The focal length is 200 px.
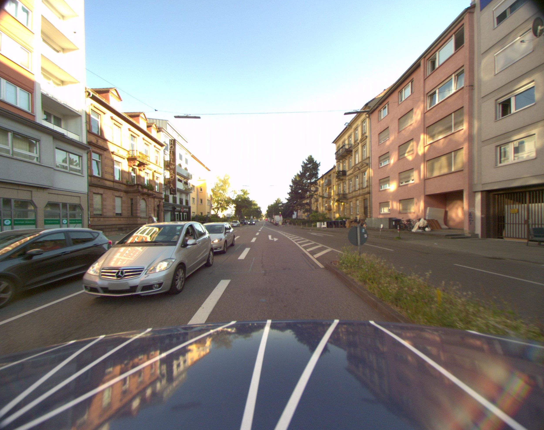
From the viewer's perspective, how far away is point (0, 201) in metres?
11.6

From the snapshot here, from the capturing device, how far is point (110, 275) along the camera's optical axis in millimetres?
3665

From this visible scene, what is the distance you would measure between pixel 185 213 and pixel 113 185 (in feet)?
60.9

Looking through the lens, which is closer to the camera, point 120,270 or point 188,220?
point 120,270

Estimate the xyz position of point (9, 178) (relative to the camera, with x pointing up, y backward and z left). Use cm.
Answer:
(216, -1169, 1564)

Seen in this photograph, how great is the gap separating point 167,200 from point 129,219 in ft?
31.5

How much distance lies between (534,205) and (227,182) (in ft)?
152

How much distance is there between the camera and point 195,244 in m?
5.61

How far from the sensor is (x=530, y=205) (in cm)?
1315

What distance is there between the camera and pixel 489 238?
1311 centimetres

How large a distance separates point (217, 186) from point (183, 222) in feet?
65.4

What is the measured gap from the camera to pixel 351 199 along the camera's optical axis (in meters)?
33.5

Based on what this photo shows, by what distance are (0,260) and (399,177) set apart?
86.4 ft

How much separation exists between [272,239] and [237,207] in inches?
1426

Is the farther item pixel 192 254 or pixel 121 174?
pixel 121 174

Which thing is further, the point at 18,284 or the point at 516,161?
the point at 516,161

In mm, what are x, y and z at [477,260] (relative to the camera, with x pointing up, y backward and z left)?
(-1847, -8108, -8280)

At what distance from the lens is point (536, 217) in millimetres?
11096

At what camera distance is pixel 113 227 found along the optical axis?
2000cm

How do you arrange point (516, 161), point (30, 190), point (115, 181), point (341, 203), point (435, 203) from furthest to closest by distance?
point (341, 203) → point (115, 181) → point (435, 203) → point (30, 190) → point (516, 161)

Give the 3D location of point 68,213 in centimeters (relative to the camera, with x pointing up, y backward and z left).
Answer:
(9, -1563, 1621)

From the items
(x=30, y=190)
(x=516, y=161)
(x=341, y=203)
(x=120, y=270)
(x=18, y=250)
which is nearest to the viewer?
(x=120, y=270)

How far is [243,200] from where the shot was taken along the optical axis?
175ft
